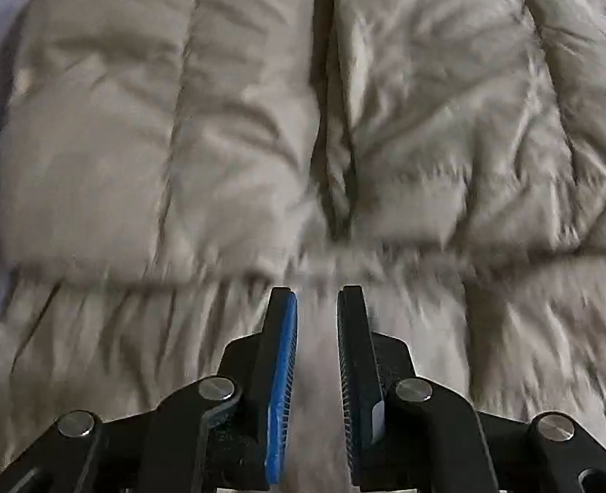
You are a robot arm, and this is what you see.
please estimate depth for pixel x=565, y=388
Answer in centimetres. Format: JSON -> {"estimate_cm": 15.7}
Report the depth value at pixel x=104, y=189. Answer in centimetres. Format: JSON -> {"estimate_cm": 17.7}
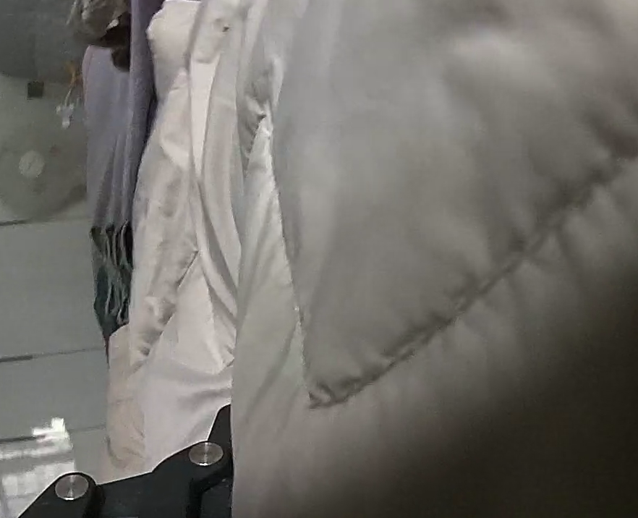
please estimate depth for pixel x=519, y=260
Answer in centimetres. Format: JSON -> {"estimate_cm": 5.2}
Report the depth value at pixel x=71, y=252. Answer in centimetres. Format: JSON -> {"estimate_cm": 194.3}
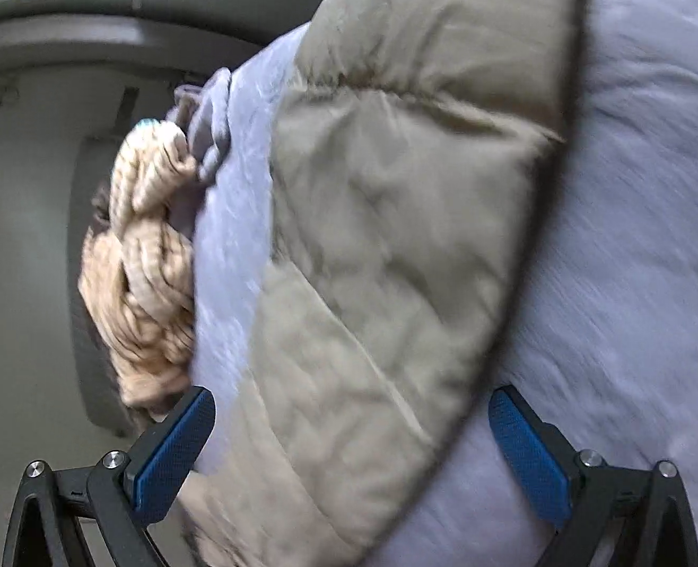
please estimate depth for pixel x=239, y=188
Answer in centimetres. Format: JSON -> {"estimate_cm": 32.5}
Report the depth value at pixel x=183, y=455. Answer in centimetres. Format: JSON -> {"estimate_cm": 7.9}
